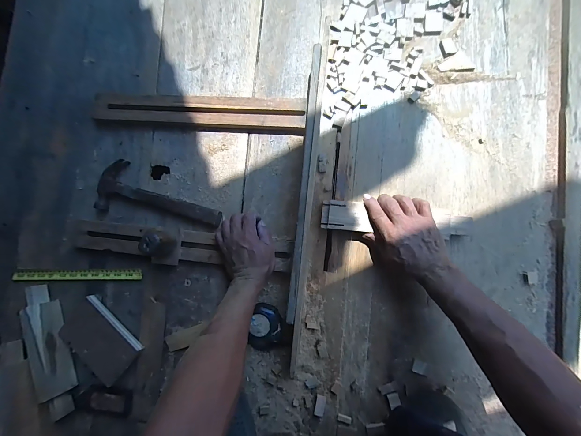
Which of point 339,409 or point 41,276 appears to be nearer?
point 339,409

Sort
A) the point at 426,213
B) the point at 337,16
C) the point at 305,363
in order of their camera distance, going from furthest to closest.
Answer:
the point at 337,16
the point at 305,363
the point at 426,213

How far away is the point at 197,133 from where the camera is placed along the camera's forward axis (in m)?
0.547

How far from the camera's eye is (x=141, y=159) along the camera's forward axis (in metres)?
0.558

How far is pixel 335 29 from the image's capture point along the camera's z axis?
1.734 ft

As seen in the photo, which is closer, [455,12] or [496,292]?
[496,292]

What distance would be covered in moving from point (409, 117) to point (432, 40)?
0.160 meters

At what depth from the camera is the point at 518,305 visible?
443mm

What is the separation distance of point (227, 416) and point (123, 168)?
1.658 feet

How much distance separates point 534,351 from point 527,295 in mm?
189

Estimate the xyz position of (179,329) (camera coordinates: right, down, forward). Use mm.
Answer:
(-220, 222, 521)

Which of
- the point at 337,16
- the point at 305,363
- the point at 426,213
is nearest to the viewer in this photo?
the point at 426,213

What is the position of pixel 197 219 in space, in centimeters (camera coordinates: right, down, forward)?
(-18.3, 0.4, 51.6)

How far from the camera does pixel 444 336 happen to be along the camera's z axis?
459mm

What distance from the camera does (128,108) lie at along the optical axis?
0.559m

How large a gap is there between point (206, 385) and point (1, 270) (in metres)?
0.650

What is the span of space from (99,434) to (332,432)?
18.26 inches

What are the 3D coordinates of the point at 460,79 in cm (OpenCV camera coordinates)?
(31.8, -25.9, 49.3)

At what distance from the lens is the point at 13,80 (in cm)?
60.6

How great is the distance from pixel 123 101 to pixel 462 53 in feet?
2.265

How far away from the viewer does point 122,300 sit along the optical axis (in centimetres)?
53.8

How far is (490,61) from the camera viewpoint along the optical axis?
493 mm

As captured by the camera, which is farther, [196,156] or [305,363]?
[196,156]
